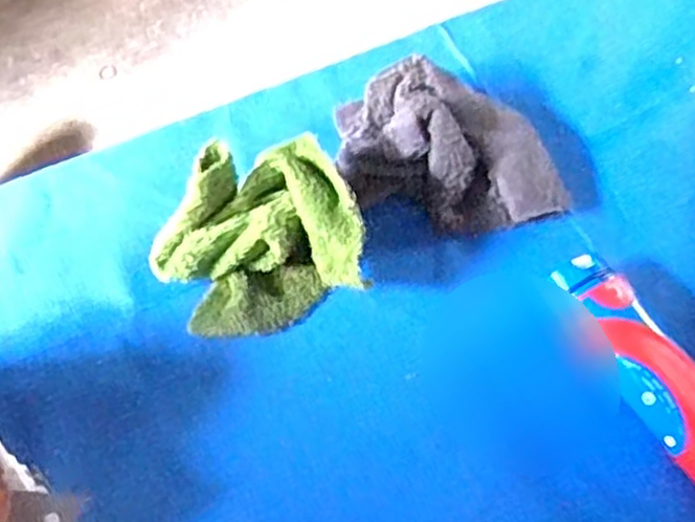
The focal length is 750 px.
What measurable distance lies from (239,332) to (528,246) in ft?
0.47

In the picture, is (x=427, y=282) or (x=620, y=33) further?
(x=620, y=33)

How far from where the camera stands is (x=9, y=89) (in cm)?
123.1

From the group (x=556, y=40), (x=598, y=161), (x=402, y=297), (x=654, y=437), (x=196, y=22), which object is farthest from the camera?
(x=196, y=22)

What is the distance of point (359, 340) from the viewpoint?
33.1 cm

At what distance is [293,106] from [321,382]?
0.15m

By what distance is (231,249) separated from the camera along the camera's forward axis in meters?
0.32

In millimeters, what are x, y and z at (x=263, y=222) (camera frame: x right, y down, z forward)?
(-36, -16, 314)

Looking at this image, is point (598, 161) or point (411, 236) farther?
point (598, 161)

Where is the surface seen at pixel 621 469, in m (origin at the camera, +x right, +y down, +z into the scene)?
(0.110, 0.084, 0.300)

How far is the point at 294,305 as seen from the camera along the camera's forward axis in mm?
332

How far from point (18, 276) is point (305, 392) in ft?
0.46

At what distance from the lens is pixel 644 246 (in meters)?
0.37

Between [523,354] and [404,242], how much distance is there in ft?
0.25

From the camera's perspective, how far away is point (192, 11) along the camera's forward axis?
1326 mm

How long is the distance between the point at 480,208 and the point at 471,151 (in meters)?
0.03

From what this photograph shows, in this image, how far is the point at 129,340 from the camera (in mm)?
322

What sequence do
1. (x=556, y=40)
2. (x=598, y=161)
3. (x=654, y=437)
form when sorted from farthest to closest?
(x=556, y=40), (x=598, y=161), (x=654, y=437)

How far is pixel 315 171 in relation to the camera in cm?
31.9

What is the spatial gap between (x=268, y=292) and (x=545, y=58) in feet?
0.72

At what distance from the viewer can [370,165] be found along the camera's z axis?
36.3cm

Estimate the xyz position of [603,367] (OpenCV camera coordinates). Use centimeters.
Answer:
(10.6, 4.4, 30.9)

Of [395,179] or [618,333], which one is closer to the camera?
[618,333]
